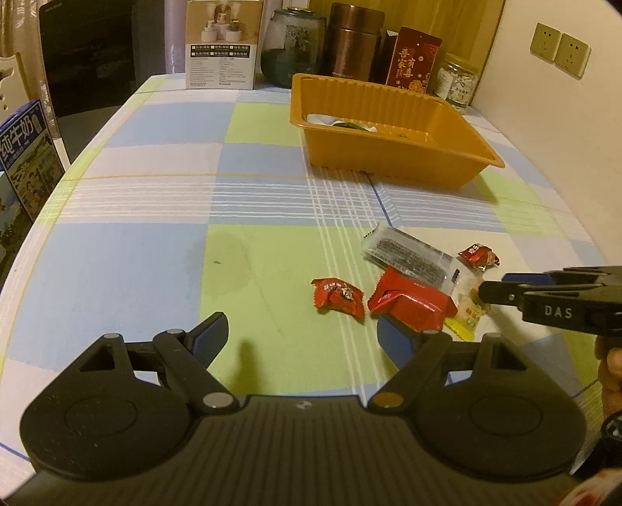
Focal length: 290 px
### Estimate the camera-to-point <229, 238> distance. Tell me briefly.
Point <229, 238> lies at roughly 24.2 centimetres from the camera.

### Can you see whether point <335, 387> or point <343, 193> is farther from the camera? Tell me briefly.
Depth comparison of point <335, 387> and point <343, 193>: the farther is point <343, 193>.

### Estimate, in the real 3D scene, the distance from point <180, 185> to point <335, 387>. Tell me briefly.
Between point <180, 185> and point <335, 387>, the distance is 24.0 centimetres.

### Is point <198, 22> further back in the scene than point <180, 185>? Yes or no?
yes

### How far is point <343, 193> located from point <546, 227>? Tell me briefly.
In the real scene, point <343, 193> and point <546, 227> are separated by 33.9 centimetres, point to point.

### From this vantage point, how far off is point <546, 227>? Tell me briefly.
Looking through the camera, point <546, 227> is about 33.6 centimetres away.

